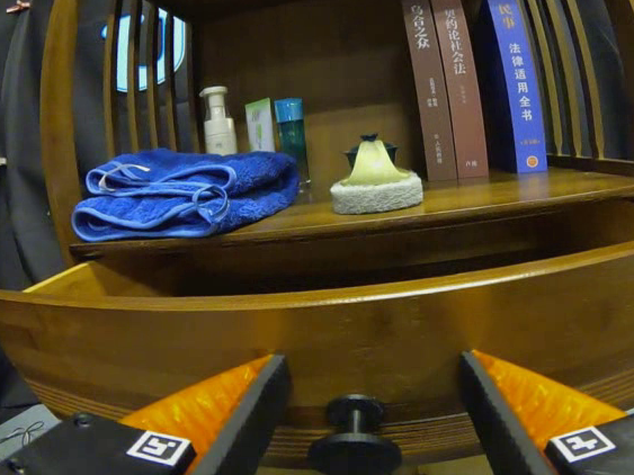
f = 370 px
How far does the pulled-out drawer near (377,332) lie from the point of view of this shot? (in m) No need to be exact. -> 0.14 meters.
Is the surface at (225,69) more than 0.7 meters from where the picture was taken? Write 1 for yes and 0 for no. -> 0
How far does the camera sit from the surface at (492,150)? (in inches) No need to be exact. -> 17 inches.
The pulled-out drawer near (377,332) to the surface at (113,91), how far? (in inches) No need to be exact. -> 16 inches.
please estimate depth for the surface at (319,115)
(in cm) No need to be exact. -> 55 centimeters.
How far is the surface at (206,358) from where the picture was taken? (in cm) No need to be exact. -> 15 centimeters.
